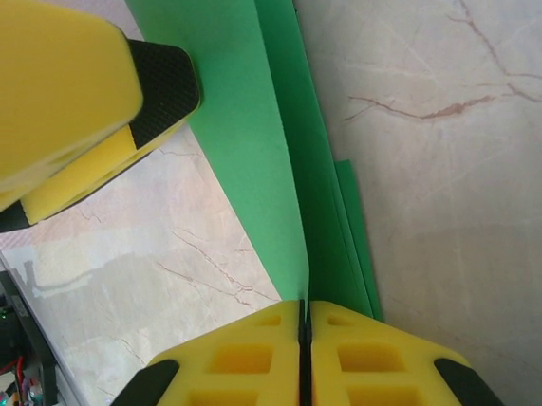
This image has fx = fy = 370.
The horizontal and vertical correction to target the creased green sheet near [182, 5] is three centimetres to the left and seven centimetres up.
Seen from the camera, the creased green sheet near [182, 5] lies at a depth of ten centimetres.
